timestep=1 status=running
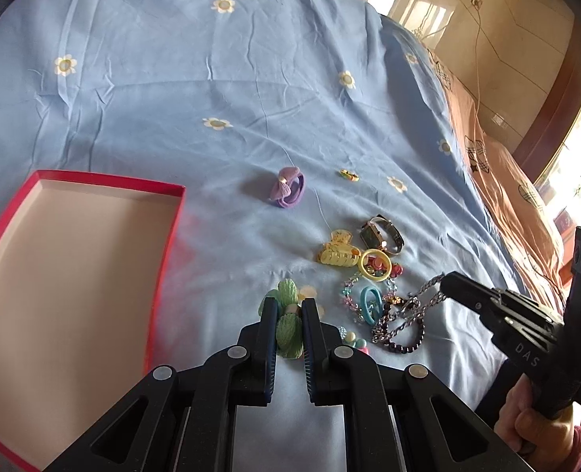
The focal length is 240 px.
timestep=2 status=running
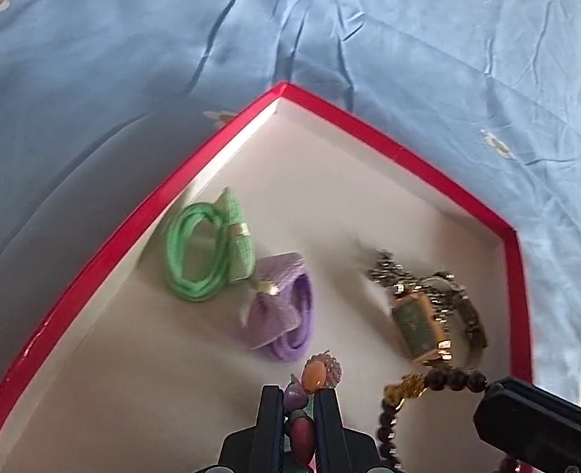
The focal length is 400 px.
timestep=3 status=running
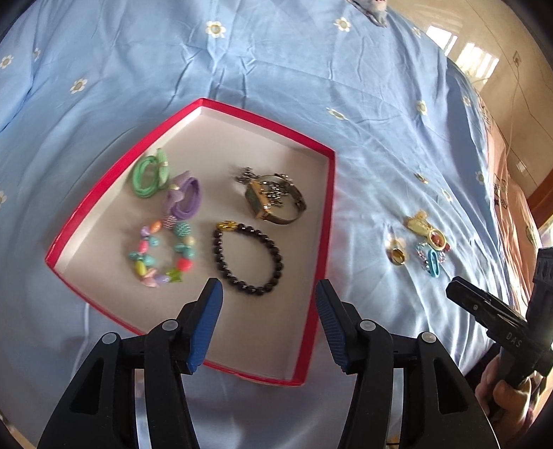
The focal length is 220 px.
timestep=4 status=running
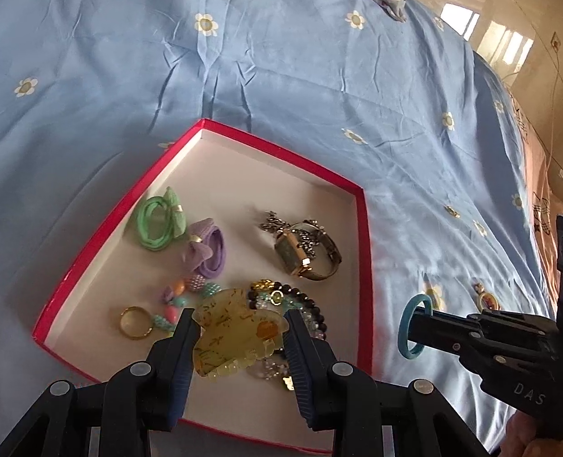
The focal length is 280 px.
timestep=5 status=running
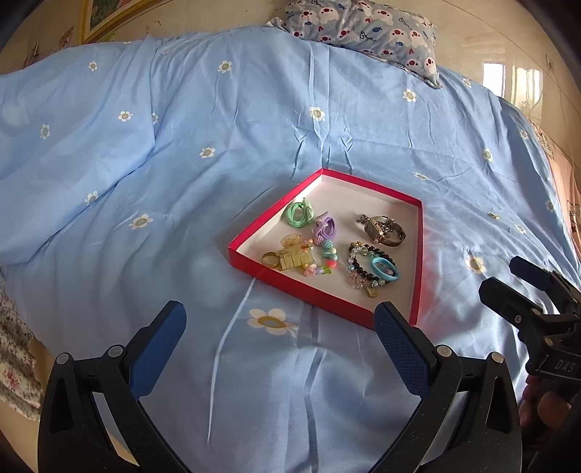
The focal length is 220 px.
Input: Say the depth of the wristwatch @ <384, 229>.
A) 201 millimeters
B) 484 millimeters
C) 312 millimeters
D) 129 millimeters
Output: C
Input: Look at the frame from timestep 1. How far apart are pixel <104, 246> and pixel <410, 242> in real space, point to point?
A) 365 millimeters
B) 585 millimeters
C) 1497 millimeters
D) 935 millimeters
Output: A
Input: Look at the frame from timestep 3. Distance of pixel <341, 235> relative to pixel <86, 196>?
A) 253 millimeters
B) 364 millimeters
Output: A
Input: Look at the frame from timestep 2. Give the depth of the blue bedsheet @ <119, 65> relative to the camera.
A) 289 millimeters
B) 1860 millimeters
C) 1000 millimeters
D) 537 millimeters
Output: A
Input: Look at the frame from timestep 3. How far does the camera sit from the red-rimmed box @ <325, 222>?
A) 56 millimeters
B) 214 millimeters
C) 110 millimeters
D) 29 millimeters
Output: B
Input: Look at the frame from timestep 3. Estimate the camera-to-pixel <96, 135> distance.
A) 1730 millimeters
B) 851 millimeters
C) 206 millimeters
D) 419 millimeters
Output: C
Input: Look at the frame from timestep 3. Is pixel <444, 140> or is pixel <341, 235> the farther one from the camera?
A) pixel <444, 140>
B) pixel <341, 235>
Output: A
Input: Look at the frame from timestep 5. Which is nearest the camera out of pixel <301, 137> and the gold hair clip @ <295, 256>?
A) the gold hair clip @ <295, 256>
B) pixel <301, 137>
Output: A
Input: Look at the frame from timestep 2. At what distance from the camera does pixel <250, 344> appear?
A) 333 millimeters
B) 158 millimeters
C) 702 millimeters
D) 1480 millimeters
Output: B
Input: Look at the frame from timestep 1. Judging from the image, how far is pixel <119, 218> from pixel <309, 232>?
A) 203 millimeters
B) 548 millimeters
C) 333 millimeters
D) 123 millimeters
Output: A
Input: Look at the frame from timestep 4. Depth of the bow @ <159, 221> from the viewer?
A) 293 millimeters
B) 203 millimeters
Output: B
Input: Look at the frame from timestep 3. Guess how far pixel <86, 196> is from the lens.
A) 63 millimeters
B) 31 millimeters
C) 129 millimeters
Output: C
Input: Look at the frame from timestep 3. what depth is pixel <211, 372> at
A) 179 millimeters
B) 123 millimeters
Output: B
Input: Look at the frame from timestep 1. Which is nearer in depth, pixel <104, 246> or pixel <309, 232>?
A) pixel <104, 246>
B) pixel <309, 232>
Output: A
